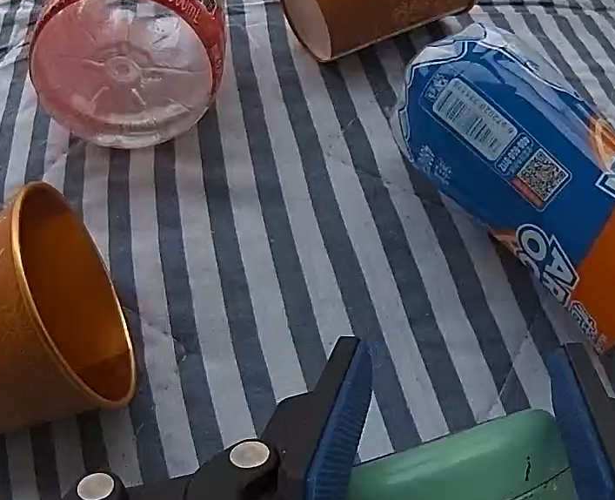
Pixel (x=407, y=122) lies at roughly 195 millimeters from the camera.
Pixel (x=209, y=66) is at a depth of 200 millimeters.
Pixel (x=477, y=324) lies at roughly 190 millimeters from the camera.
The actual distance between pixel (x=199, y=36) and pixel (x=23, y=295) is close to 114 millimeters.
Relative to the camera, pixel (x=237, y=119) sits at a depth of 242 millimeters.
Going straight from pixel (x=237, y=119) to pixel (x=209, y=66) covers 44 millimeters.
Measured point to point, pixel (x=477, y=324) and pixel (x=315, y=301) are 60 millimeters apart.
